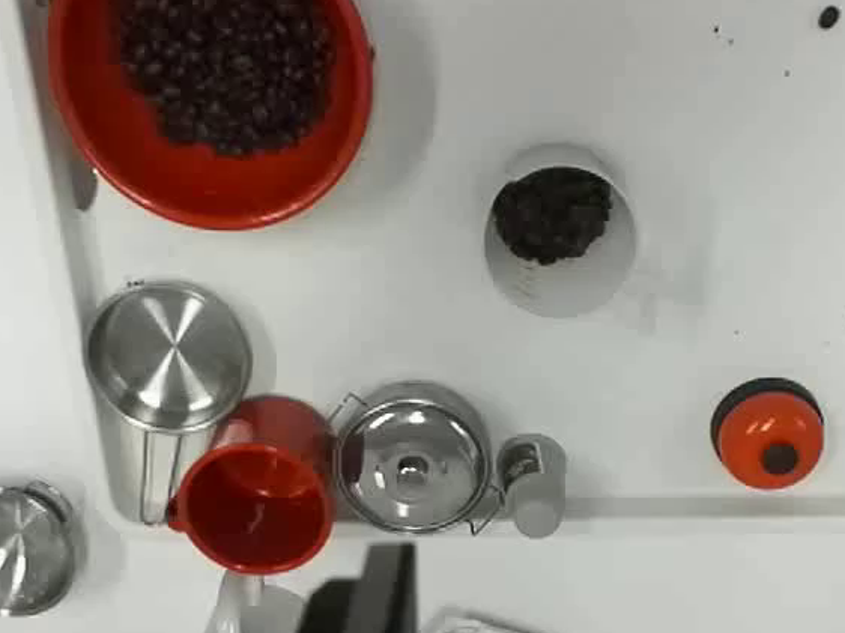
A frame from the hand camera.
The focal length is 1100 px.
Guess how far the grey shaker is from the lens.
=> Approximately 699 mm
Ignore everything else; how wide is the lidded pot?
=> Approximately 100 mm
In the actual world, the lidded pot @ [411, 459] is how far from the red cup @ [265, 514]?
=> Approximately 105 mm
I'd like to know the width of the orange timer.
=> Approximately 70 mm
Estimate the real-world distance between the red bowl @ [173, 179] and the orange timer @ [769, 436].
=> Approximately 385 mm
